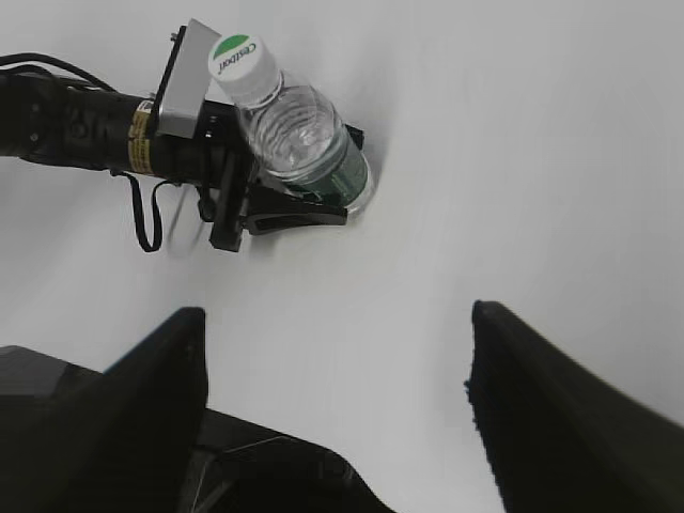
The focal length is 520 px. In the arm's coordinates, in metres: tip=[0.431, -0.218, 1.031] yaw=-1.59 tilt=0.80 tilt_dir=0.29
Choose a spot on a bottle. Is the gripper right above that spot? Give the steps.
Bottle: at (305, 145)
Spot straight below the gripper: (444, 389)
Error right in the image ≈ -0.062 m
Error up in the image ≈ 0.138 m
Image right, in the arm's axes = (cos(yaw), sin(yaw)) = (cos(-1.59), sin(-1.59)) = (-0.019, -1.000)
Image up, in the arm's axes = (-sin(yaw), cos(yaw)) = (1.000, -0.019)
Move = error right × image right + error up × image up = -0.062 × (-0.019, -1.000) + 0.138 × (1.000, -0.019) = (0.139, 0.059) m
Target = tip + move = (0.431, -0.218) + (0.139, 0.059) = (0.570, -0.159) m
Length of the move = √(0.139² + 0.059²) = 0.151 m
Lined up (within 0.02 m)? 0.151 ≥ 0.02, so no
